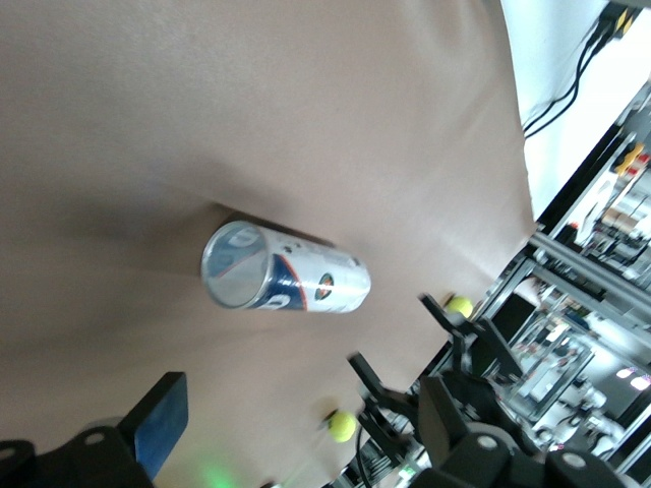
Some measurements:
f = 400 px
Q: Estimate the can's real width, not how big it looks in the image.
A: ~69 mm
Q: how far away is the can from the camera in this shot
A: ~397 mm
